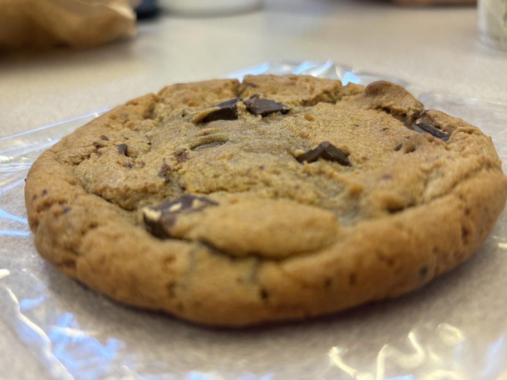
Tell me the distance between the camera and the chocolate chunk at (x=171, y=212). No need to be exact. 5 inches
